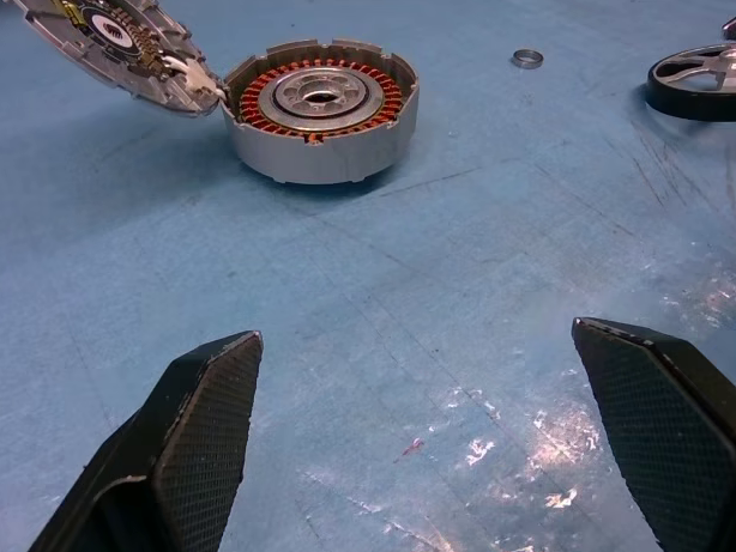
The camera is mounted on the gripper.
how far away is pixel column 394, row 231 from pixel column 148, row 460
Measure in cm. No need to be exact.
~17 cm
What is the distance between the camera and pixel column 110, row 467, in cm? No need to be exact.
It's 6 cm away.
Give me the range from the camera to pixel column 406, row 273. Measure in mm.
205 mm from the camera.
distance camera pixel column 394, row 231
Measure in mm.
It's about 221 mm away.
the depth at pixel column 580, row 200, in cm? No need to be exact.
I'd estimate 24 cm.
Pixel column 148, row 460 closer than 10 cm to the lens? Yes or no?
yes
